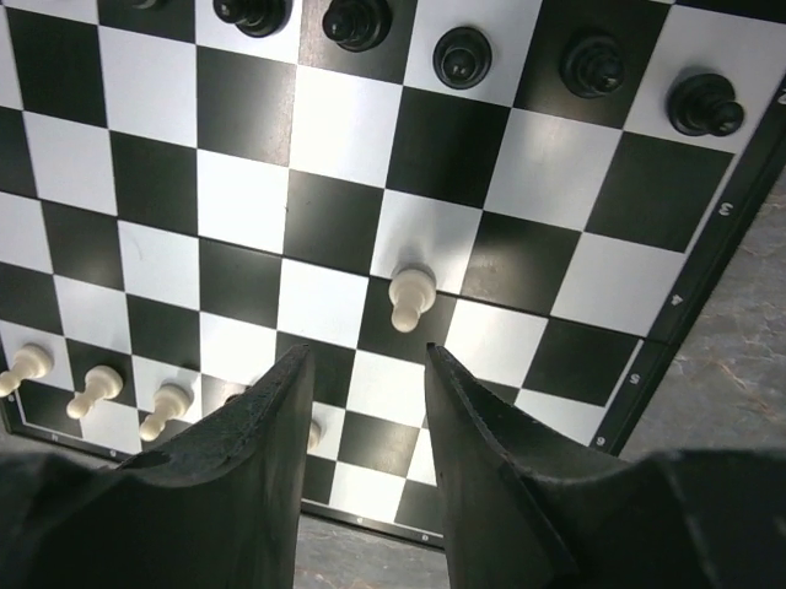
- If I wanted my jaws lined up with the cream-white pawn seen at (172, 401), how far would I slide sideways in cm? Reply in plain English.
- Best guess: 8.4 cm left.
- Along the approach direction, how far is the white pawn seen at (31, 361) past the fingertips in cm? Reply in plain English.
- Approx. 4.4 cm.
- Is the white pawn seen at (31, 361) found on the right side of the jaws from the camera's view?
- No
- Still short of the board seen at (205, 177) after the jaws advance 5 cm straight ahead?
- Yes
- Verify: TCP axis passes within 2.7 cm of the board.
- No
- What's the distance from my viewpoint to the cream-white pawn seen at (172, 401) in cm? Reply in plain English.
- 22.6 cm.
